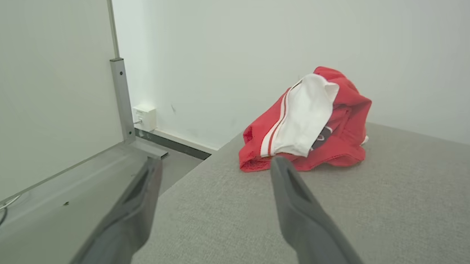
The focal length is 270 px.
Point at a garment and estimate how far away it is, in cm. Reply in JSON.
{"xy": [310, 130], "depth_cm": 32.3}
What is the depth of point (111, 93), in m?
0.889
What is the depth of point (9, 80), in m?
0.638
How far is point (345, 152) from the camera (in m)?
0.341
